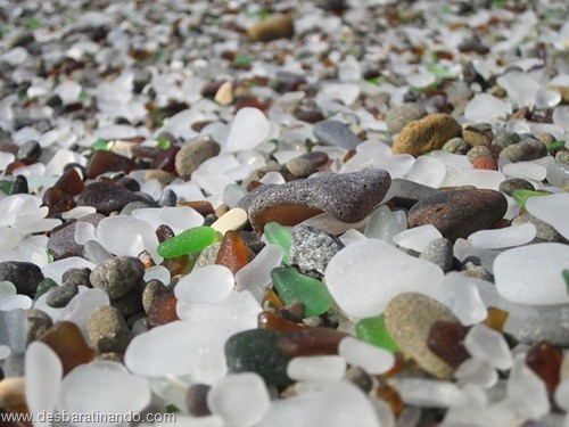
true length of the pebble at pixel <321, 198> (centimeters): 2.9
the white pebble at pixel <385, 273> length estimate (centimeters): 2.0
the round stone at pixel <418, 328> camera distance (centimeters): 14.8
